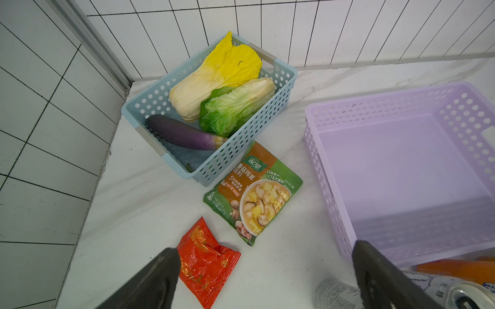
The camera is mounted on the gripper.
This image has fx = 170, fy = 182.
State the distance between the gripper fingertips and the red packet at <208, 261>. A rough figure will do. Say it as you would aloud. Twenty-two centimetres
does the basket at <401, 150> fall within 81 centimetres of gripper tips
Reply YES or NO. YES
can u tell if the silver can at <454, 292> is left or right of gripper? Right
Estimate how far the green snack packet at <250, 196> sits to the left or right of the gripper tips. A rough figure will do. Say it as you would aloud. Left by one centimetre
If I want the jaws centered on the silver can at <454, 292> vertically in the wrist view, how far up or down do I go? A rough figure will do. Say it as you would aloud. Down by eight centimetres
